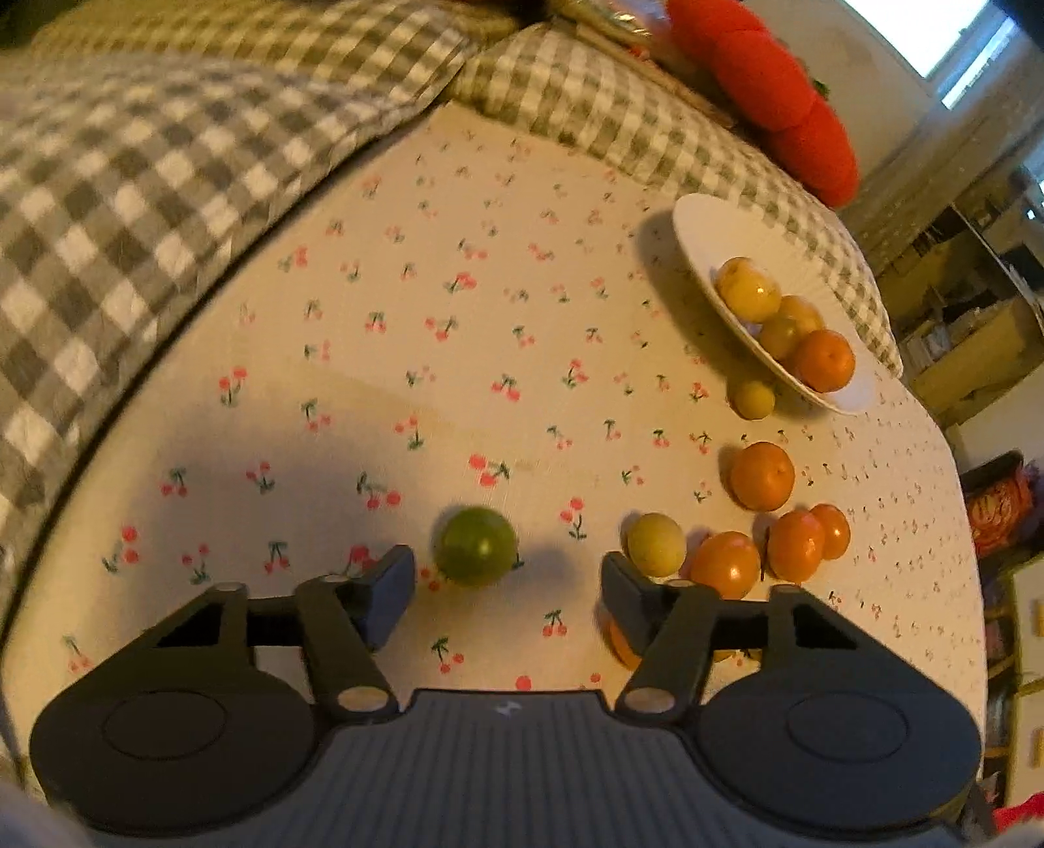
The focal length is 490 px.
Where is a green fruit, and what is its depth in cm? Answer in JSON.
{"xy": [476, 548], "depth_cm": 16.2}
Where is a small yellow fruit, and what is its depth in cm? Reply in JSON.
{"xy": [752, 398], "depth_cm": 27.1}
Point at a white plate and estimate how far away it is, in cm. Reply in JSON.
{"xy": [716, 231], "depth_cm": 33.8}
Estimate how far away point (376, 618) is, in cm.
10.4
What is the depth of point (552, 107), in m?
0.337
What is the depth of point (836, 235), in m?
0.421
